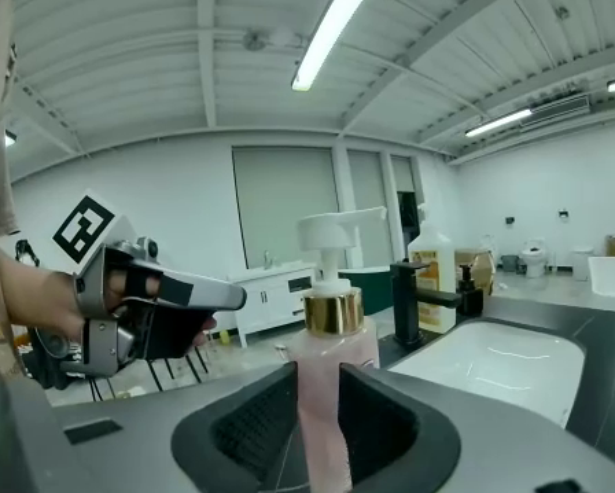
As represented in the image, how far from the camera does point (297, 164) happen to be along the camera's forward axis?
318.3 centimetres

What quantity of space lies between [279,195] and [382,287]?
1.960 m

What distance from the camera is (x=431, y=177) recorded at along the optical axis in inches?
153.97

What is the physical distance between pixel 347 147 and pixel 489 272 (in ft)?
9.510

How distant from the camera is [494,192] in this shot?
3.301 meters

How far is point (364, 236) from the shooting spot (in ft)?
11.340

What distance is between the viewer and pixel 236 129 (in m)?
2.585

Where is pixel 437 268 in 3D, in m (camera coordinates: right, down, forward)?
(0.289, 0.045, 0.411)

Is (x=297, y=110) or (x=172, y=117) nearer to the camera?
(x=172, y=117)

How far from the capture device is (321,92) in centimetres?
239.3

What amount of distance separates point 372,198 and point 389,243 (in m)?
0.877

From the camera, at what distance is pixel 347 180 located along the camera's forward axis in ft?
10.862

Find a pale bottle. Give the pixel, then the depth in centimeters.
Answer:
(434,273), 41.4 centimeters

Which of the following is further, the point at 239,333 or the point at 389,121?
the point at 389,121

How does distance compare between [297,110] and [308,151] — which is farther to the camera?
[308,151]

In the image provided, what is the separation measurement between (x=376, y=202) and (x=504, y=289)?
100.28 inches

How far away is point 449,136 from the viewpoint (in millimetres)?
3393

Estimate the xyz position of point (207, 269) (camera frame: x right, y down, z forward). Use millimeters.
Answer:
(-1264, 280, 2499)
